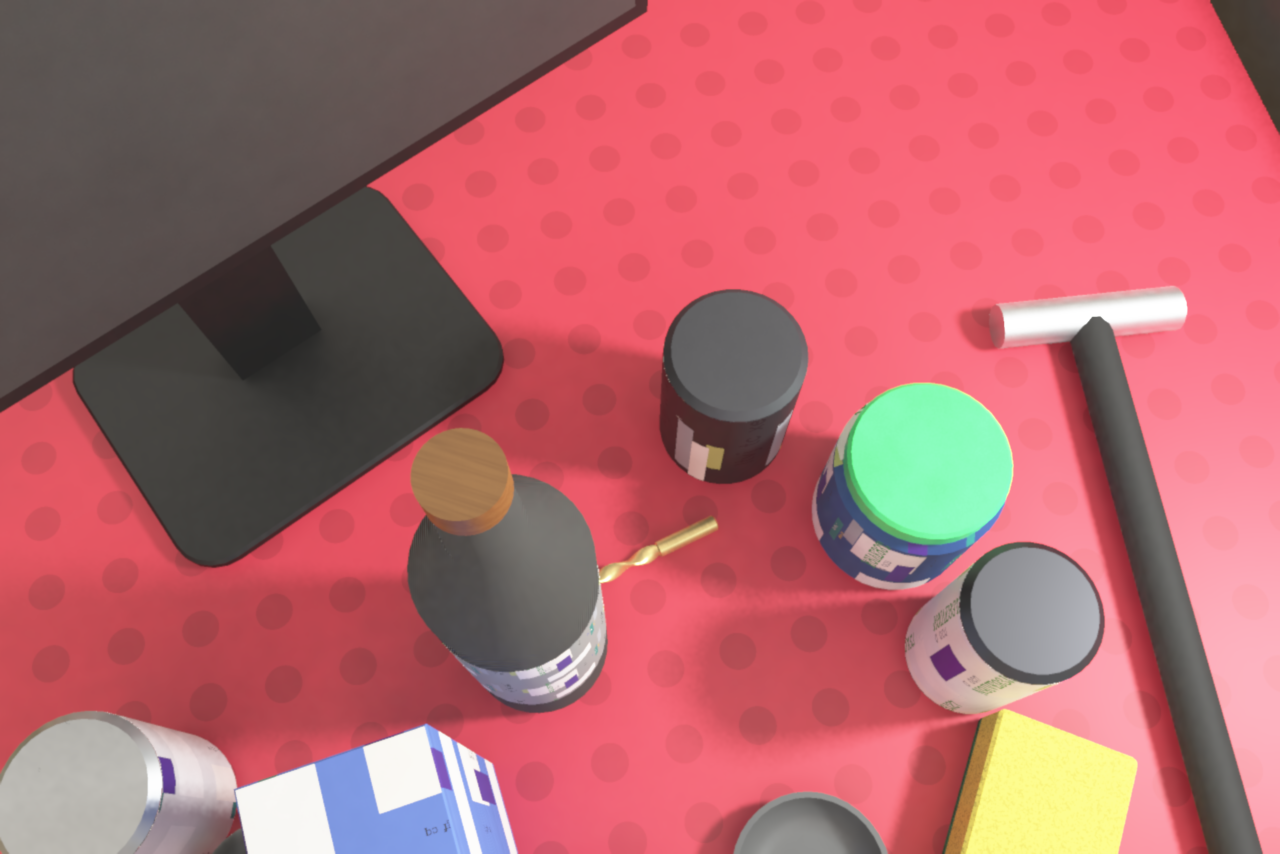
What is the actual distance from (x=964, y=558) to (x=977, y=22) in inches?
14.97

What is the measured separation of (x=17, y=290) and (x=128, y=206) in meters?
0.059

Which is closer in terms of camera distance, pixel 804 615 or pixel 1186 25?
pixel 804 615

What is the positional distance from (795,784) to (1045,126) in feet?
1.494

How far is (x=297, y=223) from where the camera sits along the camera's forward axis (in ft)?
1.884

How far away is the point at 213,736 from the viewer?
0.612m

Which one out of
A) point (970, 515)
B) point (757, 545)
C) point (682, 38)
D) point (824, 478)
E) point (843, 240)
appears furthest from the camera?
point (682, 38)

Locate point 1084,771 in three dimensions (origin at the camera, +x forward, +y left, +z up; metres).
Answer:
(0.567, -0.223, -0.172)

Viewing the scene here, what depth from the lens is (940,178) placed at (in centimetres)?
73.5

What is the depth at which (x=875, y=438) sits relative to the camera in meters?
0.561

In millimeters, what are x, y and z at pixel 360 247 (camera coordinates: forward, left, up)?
(706, 174, 112)

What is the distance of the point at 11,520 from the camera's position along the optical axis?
654 millimetres

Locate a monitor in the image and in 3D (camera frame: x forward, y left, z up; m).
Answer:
[193, 207], at (0.516, 0.203, 0.100)

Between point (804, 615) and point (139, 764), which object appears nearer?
point (139, 764)

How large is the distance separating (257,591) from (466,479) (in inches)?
13.52

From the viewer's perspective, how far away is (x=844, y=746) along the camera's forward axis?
61.0 cm

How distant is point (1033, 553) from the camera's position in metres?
0.523

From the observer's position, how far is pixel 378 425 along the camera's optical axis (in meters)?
0.664
